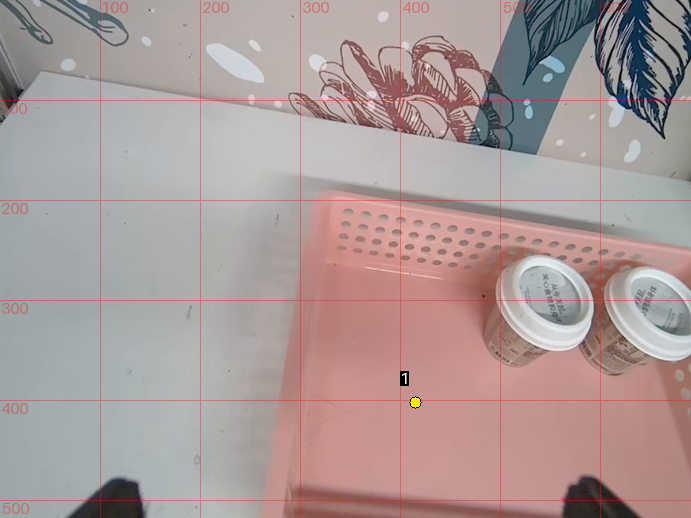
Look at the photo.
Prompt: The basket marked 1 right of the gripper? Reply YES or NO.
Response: YES

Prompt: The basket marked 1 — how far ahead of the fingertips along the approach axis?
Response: 8.1 in

